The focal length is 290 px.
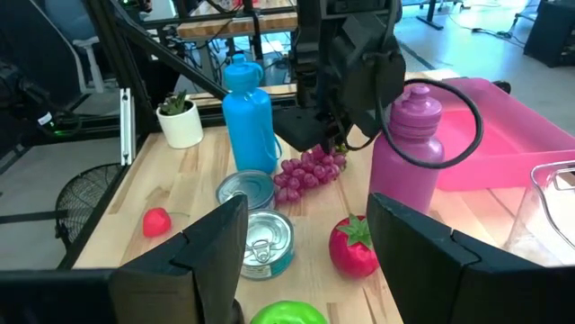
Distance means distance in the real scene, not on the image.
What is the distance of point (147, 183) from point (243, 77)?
26.0 cm

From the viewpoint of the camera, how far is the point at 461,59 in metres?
3.07

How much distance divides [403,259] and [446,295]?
0.02 meters

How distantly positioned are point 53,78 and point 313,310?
9.709ft

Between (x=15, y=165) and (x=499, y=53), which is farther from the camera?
(x=499, y=53)

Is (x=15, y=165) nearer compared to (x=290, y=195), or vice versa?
(x=290, y=195)

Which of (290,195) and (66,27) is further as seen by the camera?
(66,27)

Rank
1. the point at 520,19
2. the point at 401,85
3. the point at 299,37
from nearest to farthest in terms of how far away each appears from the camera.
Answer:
1. the point at 401,85
2. the point at 299,37
3. the point at 520,19

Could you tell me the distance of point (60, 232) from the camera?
1120 mm

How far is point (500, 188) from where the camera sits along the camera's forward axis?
0.43 metres

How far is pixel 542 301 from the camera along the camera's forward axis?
0.04 m

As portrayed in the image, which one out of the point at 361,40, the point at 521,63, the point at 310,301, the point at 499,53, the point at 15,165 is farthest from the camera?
the point at 499,53

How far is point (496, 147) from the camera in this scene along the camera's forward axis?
19.92 inches

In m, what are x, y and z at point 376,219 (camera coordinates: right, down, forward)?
(0.031, 0.020, 0.101)

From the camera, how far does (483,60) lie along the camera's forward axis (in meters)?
3.02

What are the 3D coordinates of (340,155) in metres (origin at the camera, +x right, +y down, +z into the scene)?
(0.088, -0.007, 0.476)

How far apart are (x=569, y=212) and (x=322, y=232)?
1.081 ft

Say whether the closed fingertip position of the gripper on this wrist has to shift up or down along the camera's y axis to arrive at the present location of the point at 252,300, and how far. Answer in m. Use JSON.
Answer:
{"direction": "down", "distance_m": 0.138}

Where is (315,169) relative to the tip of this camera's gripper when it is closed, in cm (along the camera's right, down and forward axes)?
(3.5, -0.4, 33.5)

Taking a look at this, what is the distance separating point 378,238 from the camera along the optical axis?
99 mm

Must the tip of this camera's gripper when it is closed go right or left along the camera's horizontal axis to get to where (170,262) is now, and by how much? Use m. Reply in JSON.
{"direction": "left", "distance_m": 0.035}

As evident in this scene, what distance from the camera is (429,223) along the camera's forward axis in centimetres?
8.0

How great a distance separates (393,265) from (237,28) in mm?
1600

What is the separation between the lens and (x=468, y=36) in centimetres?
367.2

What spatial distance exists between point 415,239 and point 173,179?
49.0 cm

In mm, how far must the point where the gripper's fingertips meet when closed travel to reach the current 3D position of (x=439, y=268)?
50

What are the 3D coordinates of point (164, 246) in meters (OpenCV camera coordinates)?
(-0.028, 0.020, 0.067)
